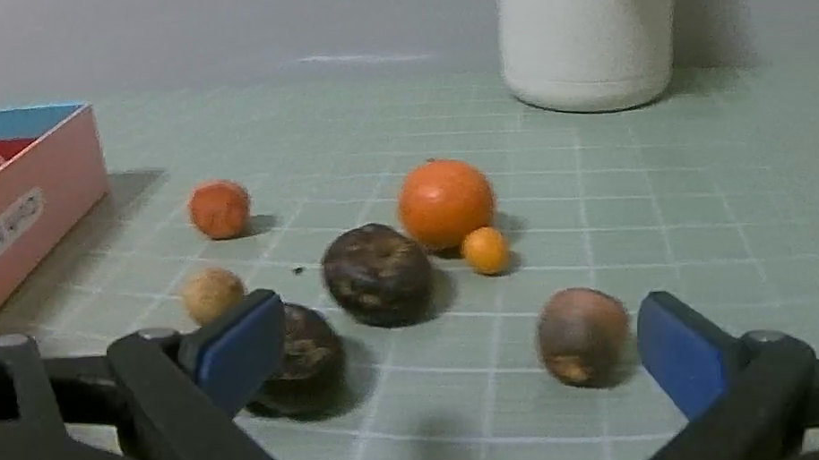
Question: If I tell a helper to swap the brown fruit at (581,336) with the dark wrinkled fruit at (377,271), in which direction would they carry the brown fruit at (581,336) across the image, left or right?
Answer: left

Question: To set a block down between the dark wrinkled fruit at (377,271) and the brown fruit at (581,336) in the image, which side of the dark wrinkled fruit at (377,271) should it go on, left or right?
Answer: right

